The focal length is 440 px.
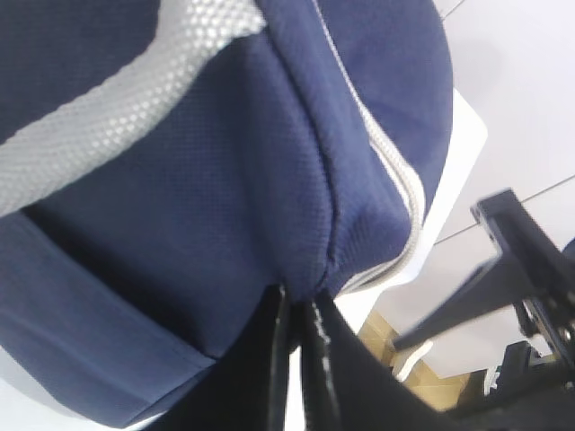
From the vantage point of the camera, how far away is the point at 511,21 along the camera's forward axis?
776 mm

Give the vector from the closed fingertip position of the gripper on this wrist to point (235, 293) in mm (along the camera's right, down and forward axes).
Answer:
(-18, -8, 11)

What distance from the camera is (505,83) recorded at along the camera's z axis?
2.778 feet

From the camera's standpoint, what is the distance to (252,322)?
0.096m

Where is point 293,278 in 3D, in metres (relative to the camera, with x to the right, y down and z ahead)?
(0.001, 0.020, 0.113)

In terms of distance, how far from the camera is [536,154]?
912 mm

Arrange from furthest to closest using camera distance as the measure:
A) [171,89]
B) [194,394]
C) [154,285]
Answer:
[154,285] → [171,89] → [194,394]

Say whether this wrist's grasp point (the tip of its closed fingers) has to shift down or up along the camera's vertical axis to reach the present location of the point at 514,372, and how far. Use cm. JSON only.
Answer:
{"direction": "down", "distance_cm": 13.4}

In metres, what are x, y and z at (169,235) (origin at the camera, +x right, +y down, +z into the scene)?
(-0.034, 0.010, 0.127)

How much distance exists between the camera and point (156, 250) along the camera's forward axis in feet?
0.434

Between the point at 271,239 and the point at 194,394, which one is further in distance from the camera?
the point at 271,239

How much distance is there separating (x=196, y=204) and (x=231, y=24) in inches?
1.85

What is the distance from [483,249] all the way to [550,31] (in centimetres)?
58.0

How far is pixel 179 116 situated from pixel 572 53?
86.7 cm

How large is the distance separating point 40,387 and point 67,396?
0.033 m

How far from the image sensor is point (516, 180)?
96.6 cm

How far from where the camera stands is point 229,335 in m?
0.142

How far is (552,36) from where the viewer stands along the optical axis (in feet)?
2.495

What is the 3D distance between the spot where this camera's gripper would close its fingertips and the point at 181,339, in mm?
51

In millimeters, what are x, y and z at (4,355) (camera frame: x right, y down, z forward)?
(-141, 77, 222)

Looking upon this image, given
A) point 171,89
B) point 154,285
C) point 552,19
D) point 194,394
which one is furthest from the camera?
point 552,19

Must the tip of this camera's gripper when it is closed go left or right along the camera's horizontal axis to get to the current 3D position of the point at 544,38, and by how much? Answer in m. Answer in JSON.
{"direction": "right", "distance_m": 0.439}

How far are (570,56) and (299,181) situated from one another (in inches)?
33.79

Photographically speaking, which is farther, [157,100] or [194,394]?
[157,100]

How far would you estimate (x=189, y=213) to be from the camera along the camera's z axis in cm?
12.0

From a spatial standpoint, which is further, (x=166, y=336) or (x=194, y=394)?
(x=166, y=336)
